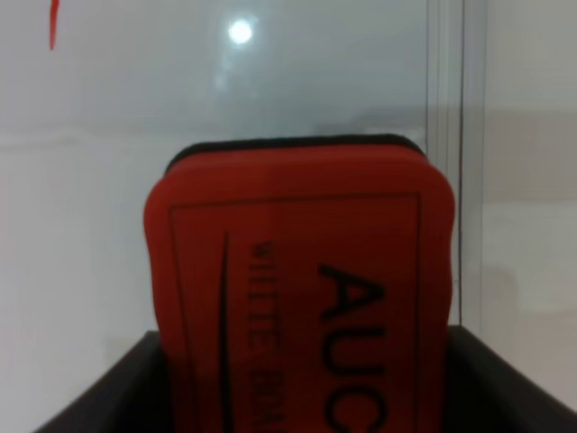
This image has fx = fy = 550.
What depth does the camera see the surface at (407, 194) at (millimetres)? Approximately 87 mm
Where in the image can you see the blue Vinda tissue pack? I can't spot any blue Vinda tissue pack.
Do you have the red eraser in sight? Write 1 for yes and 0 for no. 1
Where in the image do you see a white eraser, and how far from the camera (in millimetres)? There isn't a white eraser in this view.
